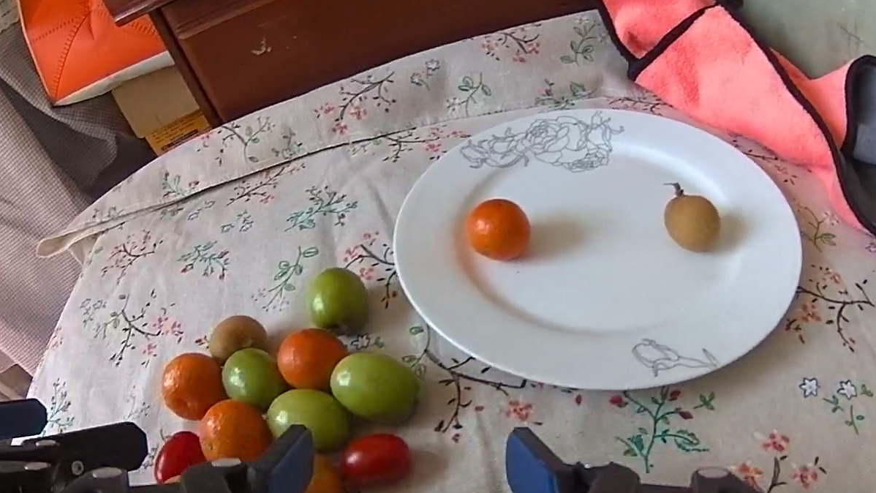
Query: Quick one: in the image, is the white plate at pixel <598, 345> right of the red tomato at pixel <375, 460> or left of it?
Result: right
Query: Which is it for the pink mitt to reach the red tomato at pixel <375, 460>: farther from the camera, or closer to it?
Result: closer
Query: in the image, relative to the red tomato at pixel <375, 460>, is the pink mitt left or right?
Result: right
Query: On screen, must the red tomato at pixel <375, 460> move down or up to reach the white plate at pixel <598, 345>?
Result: up
